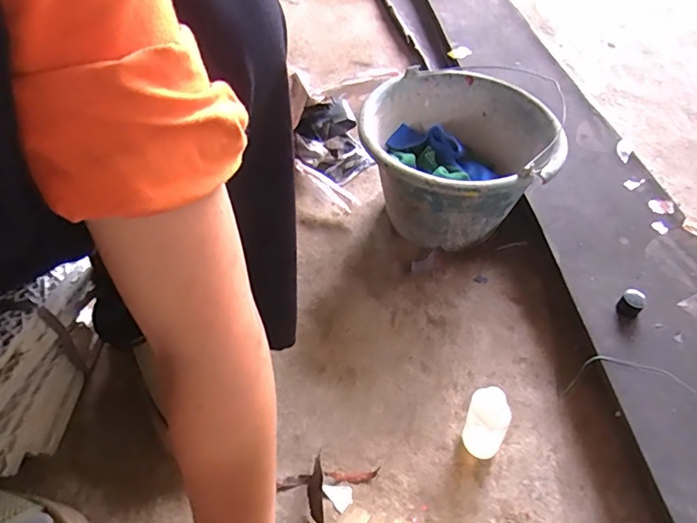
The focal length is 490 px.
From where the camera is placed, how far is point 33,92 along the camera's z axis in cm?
17.9

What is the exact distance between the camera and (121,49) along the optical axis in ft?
0.603

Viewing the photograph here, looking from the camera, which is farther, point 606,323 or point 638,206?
point 638,206

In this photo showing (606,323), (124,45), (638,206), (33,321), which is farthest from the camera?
(638,206)

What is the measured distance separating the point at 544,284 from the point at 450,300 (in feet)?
0.379

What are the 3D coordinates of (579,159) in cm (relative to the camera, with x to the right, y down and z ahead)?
(33.6, -14.9, 68.5)

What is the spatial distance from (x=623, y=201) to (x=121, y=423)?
66.5 cm

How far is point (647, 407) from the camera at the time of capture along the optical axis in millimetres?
454

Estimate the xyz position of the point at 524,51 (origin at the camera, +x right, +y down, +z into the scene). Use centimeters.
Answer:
(32.9, -39.0, 88.5)

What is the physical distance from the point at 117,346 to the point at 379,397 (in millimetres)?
284

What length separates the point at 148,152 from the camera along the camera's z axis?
0.197 m

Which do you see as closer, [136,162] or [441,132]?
[136,162]

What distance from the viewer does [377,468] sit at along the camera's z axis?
472mm

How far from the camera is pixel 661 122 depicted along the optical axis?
89.3 centimetres

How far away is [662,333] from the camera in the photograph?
50.9 cm

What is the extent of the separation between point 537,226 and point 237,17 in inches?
18.44

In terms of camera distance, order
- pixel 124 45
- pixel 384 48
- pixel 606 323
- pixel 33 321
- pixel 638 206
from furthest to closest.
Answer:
1. pixel 384 48
2. pixel 638 206
3. pixel 606 323
4. pixel 33 321
5. pixel 124 45

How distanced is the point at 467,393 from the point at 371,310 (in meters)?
0.149

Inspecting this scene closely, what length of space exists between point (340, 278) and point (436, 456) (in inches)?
9.74

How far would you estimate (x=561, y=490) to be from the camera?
45.4 cm

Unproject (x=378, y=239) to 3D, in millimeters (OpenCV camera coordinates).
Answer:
(43, -31, 677)

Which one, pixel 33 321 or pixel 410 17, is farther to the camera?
pixel 410 17

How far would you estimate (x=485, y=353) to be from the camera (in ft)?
1.800
